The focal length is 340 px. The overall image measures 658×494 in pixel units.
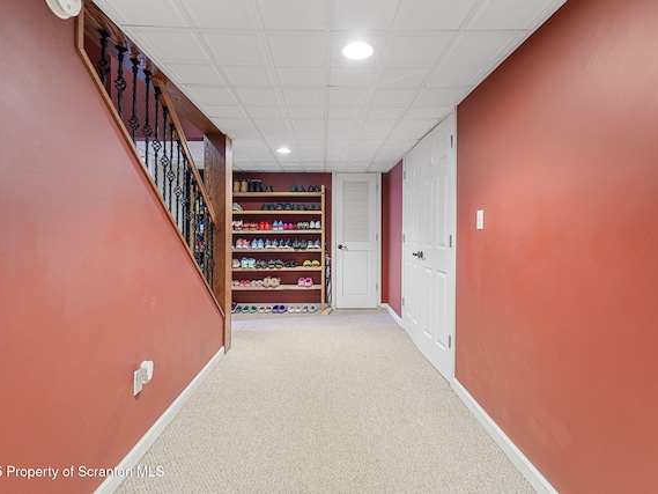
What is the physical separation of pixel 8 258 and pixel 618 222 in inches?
77.1

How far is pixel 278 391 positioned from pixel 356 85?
222cm

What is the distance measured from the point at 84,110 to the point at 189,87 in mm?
948

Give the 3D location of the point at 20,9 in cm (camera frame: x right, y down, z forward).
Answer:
(-98, -76, 107)

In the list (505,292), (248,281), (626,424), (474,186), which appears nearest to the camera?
(626,424)

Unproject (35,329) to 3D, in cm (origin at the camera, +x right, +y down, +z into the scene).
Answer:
(-98, 27, 112)

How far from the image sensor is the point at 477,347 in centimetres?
220

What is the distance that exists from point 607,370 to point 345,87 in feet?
6.41

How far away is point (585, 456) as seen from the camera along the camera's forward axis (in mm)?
1264

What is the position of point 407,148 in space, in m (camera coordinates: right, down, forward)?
(0.87, -1.09, 3.74)

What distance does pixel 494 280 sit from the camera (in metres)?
1.98

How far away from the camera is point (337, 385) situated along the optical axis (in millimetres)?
2635

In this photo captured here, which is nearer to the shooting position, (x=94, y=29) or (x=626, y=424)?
(x=626, y=424)

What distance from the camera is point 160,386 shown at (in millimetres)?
2010

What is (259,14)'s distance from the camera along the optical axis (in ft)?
4.76

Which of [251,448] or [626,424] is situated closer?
[626,424]

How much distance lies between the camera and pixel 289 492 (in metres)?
1.54

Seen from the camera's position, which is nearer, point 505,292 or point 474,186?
point 505,292

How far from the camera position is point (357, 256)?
17.4ft

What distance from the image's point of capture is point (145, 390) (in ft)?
6.02

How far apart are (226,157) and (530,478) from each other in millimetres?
3182

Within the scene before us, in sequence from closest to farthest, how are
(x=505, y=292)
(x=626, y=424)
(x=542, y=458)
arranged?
(x=626, y=424) → (x=542, y=458) → (x=505, y=292)

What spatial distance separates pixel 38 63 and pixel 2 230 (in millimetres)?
589
